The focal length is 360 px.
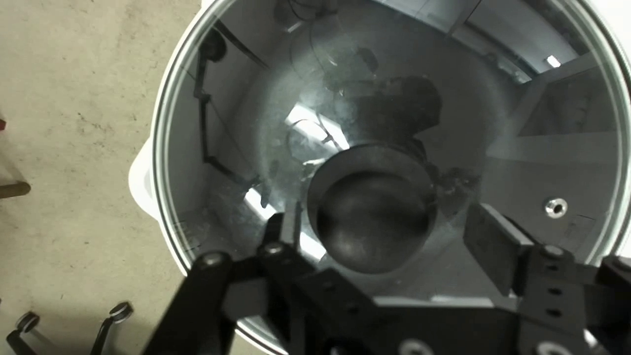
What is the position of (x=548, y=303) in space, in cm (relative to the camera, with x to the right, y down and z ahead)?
(5.7, 3.1, 8.9)

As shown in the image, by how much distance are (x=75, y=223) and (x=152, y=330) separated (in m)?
0.51

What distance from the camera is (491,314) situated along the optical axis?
0.09 meters

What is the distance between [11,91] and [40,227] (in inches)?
19.91

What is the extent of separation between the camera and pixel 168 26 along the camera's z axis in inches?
43.65

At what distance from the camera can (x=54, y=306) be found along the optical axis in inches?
58.38

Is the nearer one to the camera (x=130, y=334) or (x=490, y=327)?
(x=490, y=327)

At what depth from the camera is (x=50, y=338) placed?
1539mm

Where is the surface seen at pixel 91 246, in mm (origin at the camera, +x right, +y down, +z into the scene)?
(-858, 258, 1376)

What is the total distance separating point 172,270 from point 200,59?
1.31 meters

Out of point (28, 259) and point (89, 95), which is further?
point (28, 259)

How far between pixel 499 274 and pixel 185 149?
0.20 metres

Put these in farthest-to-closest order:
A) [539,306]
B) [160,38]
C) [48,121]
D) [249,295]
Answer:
[48,121], [160,38], [249,295], [539,306]

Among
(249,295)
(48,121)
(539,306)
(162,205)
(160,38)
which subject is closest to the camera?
(539,306)

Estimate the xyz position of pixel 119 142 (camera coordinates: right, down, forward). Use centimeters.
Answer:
(-67.9, -12.5, 124.1)

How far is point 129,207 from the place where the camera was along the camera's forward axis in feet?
4.30

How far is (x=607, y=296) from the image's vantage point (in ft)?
0.37

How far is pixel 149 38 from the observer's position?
1.12 m

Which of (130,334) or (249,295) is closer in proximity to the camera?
(249,295)

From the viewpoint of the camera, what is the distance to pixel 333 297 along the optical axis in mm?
90

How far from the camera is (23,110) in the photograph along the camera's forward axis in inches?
49.20

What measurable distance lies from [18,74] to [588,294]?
5.230ft

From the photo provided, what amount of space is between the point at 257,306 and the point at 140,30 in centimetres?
124.2
